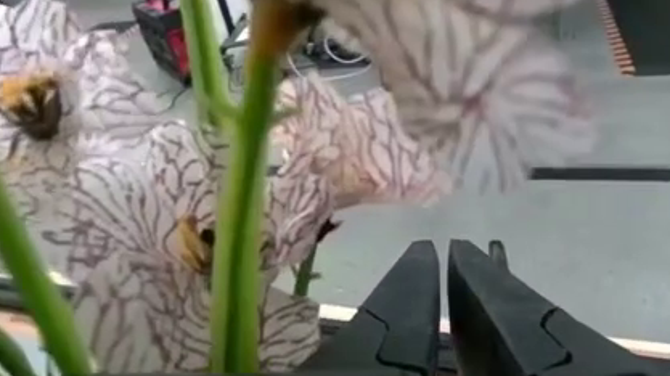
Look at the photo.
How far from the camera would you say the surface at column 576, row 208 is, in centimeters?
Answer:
The estimated depth of the surface at column 576, row 208 from the camera is 177.7 cm.
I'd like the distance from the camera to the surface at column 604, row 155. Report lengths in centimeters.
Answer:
From where the picture was taken, the surface at column 604, row 155 is about 197.9 cm away.
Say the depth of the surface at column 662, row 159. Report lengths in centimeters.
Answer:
Seen from the camera, the surface at column 662, row 159 lies at a depth of 189.2 cm.
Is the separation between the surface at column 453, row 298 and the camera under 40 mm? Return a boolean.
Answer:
False
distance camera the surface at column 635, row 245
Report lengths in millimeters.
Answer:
The camera is separated from the surface at column 635, row 245 by 1586 mm.
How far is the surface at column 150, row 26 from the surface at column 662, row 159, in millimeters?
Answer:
A straight line from the surface at column 150, row 26 to the surface at column 662, row 159 would be 3048 mm long.
